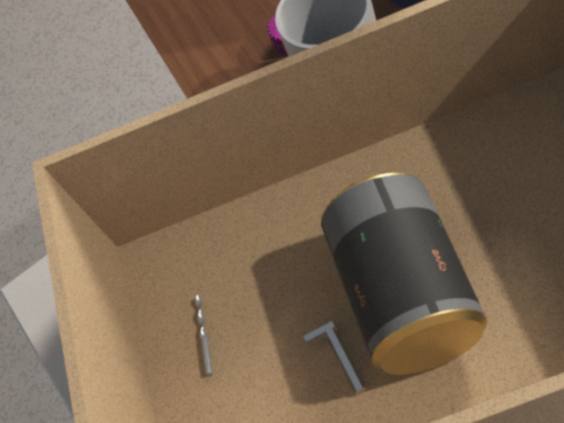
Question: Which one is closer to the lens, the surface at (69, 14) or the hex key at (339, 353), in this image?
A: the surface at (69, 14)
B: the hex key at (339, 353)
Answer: B: the hex key at (339, 353)

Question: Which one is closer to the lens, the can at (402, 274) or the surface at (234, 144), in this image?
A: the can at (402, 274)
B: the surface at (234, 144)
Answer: A: the can at (402, 274)

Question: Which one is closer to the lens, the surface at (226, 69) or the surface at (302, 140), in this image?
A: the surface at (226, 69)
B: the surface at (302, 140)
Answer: B: the surface at (302, 140)

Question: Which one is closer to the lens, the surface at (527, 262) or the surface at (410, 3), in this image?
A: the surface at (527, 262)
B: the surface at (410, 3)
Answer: A: the surface at (527, 262)

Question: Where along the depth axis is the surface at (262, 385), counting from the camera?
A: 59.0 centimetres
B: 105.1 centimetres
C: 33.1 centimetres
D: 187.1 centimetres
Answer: A: 59.0 centimetres

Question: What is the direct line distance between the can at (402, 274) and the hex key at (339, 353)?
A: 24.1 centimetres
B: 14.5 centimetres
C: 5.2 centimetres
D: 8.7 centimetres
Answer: D: 8.7 centimetres

